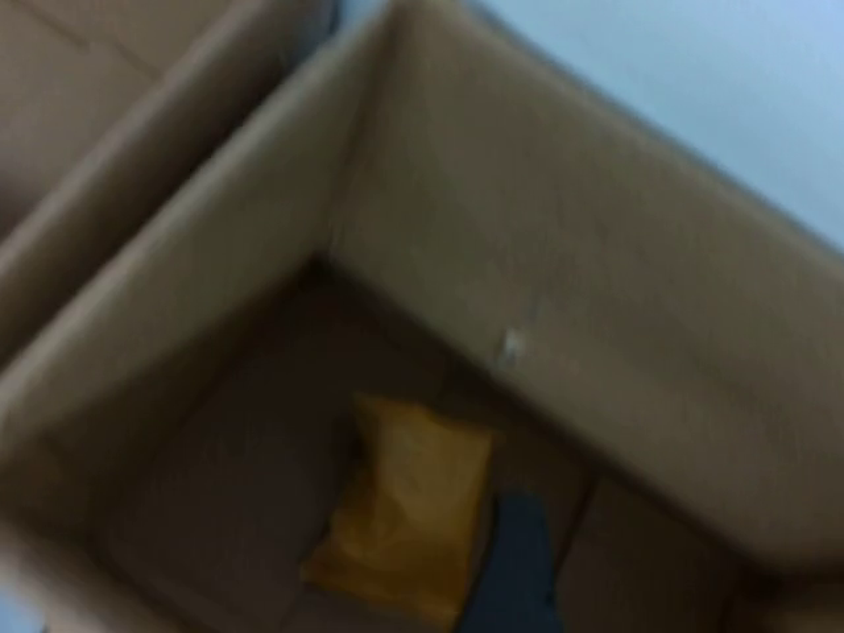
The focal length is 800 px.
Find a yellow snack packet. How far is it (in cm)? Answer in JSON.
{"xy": [402, 507], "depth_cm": 32.4}
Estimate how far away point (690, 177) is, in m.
0.228
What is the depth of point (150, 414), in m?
0.280
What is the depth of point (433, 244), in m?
0.324
